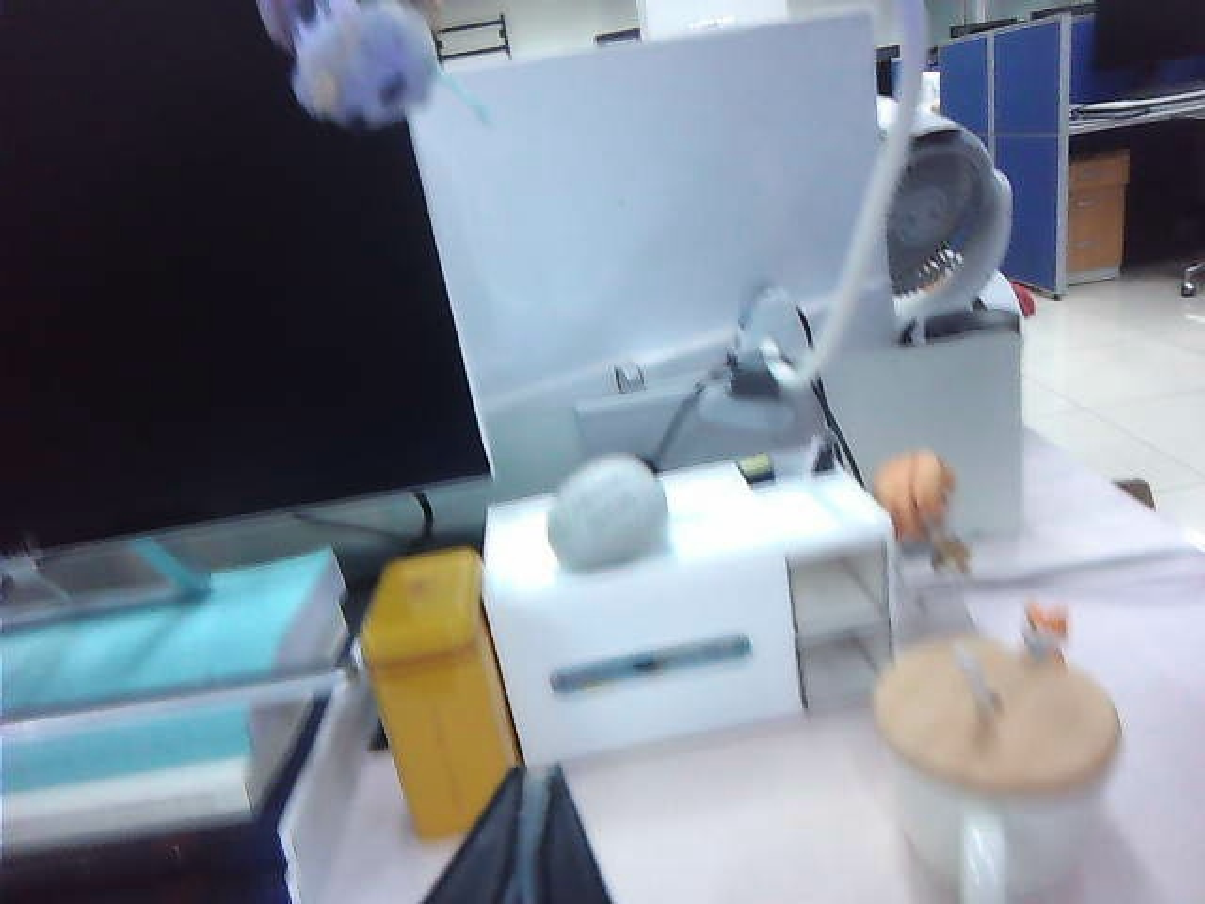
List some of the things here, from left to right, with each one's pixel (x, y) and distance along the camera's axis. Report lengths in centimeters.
- black monitor: [219, 298]; 43.5 cm
- yellow box: [426, 646]; 43.9 cm
- white round object: [610, 511]; 48.3 cm
- white desk organizer: [771, 601]; 49.5 cm
- white fan: [949, 219]; 98.6 cm
- blue office partition: [963, 63]; 453.7 cm
- white mug with lid: [1002, 756]; 36.3 cm
- blue office partition: [1027, 61]; 410.7 cm
- blue office partition: [1032, 164]; 424.8 cm
- orange figurine: [1045, 629]; 42.2 cm
- blue office partition: [1091, 83]; 395.7 cm
- wooden drawer cabinet: [1096, 204]; 422.8 cm

